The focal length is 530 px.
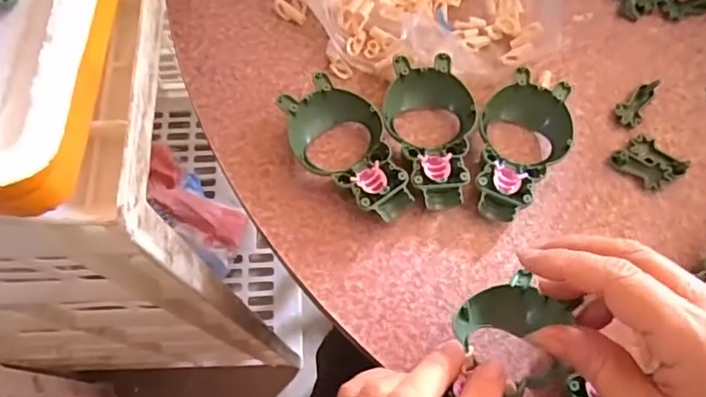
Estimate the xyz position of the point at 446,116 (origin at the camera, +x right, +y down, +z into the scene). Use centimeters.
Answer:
(6.5, -5.7, 37.0)

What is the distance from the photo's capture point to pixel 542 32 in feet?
1.23

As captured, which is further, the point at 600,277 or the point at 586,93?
the point at 586,93

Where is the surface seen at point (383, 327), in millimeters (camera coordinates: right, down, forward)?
(18, 76, 312)

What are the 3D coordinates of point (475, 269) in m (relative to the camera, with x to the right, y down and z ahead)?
(0.076, 0.044, 0.329)

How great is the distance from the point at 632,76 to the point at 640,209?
0.11m

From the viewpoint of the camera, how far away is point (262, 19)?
396 mm

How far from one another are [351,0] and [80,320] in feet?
1.28

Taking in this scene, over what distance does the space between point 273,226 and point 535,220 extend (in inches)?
6.66

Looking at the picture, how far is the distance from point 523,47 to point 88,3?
11.08 inches

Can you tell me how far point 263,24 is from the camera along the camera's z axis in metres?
0.39

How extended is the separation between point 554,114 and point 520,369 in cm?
16.5

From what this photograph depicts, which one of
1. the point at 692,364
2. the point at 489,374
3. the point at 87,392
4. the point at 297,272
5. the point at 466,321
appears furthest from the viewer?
the point at 87,392

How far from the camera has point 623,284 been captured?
21.0 centimetres

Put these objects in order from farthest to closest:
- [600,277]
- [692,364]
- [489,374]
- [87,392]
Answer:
[87,392] → [489,374] → [600,277] → [692,364]

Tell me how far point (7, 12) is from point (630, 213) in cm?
37.0

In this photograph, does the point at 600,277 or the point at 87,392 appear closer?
the point at 600,277

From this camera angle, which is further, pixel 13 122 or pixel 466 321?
pixel 466 321

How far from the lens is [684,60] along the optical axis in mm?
403

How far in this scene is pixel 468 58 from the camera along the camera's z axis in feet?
1.26

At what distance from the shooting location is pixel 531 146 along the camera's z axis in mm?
367

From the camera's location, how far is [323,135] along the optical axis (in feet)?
1.18

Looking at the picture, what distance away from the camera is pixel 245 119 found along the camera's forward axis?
0.36 metres
